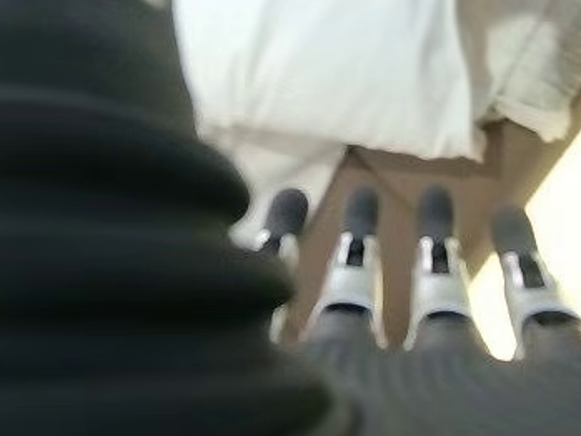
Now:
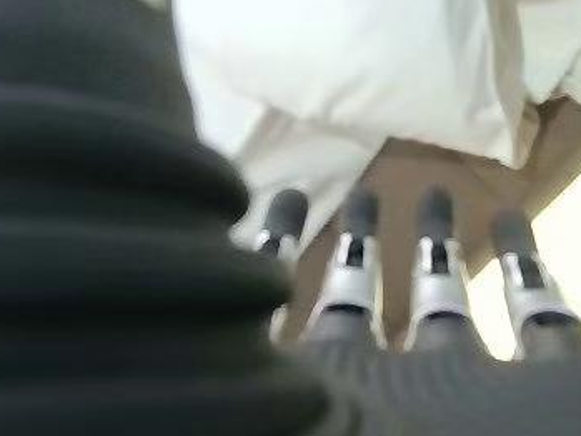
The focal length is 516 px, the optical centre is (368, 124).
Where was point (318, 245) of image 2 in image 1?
hidden
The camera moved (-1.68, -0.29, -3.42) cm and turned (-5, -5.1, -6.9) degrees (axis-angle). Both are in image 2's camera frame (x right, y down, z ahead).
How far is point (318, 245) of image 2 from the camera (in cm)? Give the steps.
Same point in image 1: hidden, so can't triangulate
Depth ≈ 59.1 cm
